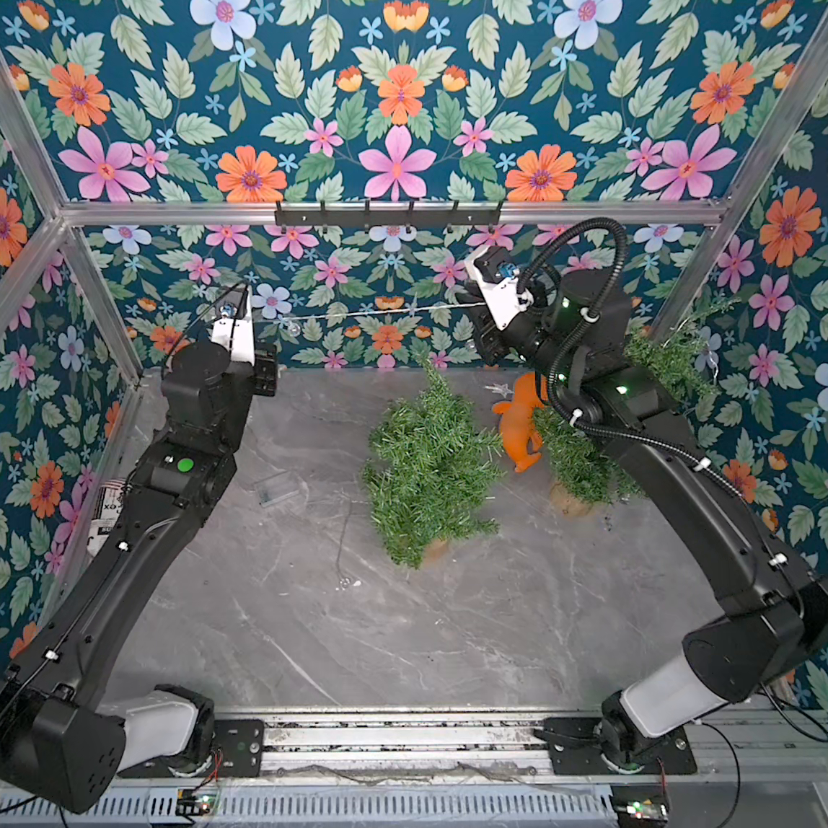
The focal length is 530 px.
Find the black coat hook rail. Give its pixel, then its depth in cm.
(281, 220), 93.6 cm
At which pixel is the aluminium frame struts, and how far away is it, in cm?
(72, 219), 94.6 cm
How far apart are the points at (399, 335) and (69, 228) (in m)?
0.676
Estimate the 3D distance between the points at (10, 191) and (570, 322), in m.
0.879
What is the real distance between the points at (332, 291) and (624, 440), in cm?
74.7
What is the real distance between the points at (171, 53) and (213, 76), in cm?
6.3
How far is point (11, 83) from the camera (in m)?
0.797
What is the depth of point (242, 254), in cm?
103.1
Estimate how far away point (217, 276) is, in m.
1.069
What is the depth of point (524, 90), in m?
0.806
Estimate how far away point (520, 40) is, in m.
0.755
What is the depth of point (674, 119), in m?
0.840
